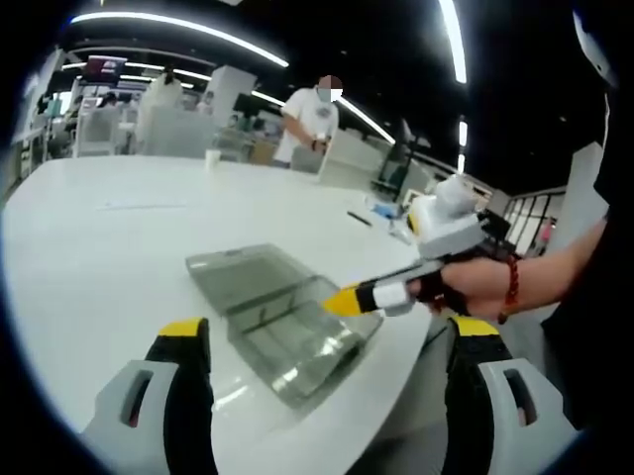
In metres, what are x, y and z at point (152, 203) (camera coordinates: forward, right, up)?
(0.375, -0.416, 0.066)

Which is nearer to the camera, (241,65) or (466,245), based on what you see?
(466,245)

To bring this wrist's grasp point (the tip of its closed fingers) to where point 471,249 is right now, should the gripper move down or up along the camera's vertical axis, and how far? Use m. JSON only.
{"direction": "up", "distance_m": 0.032}

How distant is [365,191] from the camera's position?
1710 millimetres

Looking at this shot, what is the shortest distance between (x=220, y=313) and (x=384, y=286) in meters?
0.17

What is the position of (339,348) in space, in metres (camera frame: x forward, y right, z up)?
(0.244, 0.018, -0.154)

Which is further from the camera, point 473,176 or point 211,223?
point 473,176

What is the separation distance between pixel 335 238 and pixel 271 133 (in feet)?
16.17

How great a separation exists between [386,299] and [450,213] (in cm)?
10.1

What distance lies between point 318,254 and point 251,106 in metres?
3.97

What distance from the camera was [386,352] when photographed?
258mm

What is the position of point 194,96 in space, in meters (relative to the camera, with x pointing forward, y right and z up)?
(3.814, -3.382, 3.469)

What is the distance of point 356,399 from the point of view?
177mm

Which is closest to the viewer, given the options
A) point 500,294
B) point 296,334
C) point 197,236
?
point 500,294

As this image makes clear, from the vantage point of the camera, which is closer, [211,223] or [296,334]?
[296,334]

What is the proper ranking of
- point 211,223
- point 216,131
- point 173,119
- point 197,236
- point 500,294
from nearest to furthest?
point 500,294 < point 197,236 < point 211,223 < point 173,119 < point 216,131

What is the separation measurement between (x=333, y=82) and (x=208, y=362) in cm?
188.0

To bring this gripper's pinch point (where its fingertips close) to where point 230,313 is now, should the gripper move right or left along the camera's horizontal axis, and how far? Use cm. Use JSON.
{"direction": "left", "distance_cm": 9.7}

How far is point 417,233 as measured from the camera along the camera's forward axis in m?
0.20

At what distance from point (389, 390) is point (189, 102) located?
6.16m

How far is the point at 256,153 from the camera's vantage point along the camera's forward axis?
420.9 cm

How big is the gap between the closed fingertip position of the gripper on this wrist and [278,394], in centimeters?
12.6

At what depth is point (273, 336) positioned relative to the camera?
22.8 centimetres

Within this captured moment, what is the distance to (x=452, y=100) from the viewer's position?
272.9 cm

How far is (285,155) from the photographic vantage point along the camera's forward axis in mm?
1609

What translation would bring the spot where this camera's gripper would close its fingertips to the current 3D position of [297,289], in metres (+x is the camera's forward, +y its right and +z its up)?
(0.153, -0.035, -0.029)

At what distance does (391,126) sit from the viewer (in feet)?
16.19
